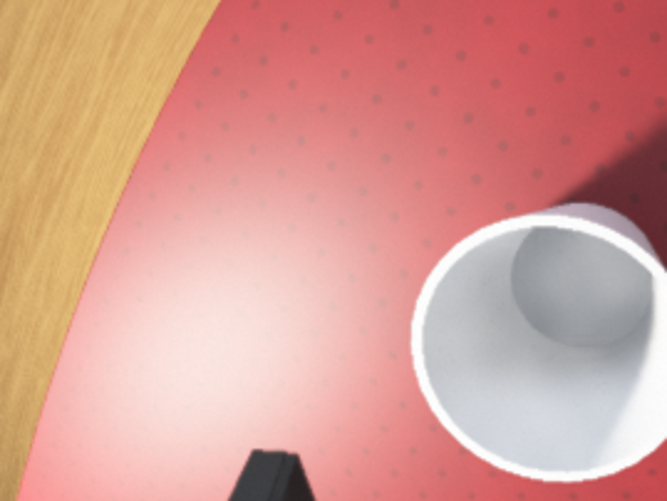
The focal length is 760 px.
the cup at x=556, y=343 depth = 297 mm.
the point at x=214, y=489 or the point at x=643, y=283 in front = The point at x=643, y=283.
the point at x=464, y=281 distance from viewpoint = 256 mm.
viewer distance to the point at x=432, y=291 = 232 mm.
